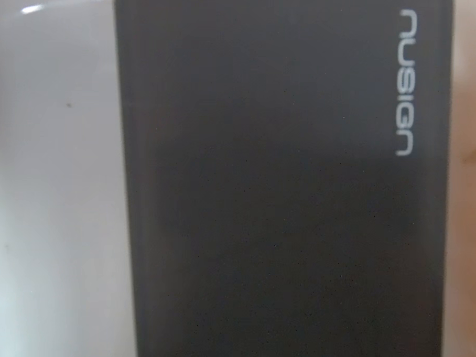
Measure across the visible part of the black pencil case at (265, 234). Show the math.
True size ≈ 6.7 cm
Edges: (129, 234), (445, 234)
Size in the image = 445 - 129 = 316 px
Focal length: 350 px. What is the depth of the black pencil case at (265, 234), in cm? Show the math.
Depth = focal length * true size / size in the image = 350 * 6.7 / 316 = 7.4 cm
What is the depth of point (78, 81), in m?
0.088
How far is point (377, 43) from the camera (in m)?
0.073
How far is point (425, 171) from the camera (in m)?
0.075
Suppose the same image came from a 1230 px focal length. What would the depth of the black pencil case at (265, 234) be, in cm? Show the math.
Depth = focal length * true size / size in the image = 1230 * 6.7 / 316 = 26.1 cm
